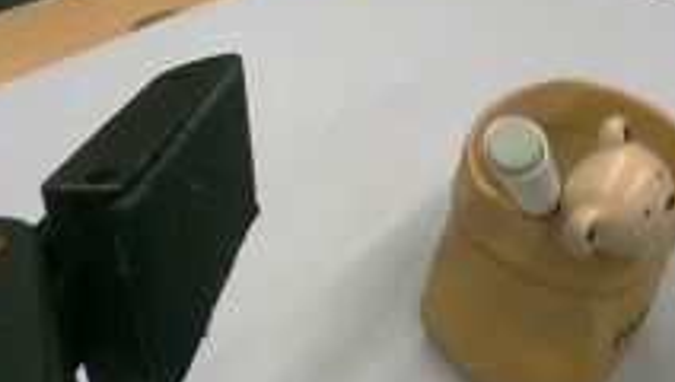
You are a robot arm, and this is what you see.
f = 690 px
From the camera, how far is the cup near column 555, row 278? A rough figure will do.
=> approx. 0.18 metres
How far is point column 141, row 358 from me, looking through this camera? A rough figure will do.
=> approx. 0.08 metres
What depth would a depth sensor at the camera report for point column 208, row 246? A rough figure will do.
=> approx. 0.10 metres
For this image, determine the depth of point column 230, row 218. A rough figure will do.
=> approx. 0.11 metres
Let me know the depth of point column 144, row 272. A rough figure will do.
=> approx. 0.08 metres
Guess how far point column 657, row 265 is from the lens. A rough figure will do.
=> approx. 0.19 metres
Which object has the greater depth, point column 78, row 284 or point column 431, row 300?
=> point column 431, row 300
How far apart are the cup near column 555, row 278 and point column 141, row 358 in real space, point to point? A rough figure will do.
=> approx. 0.13 metres
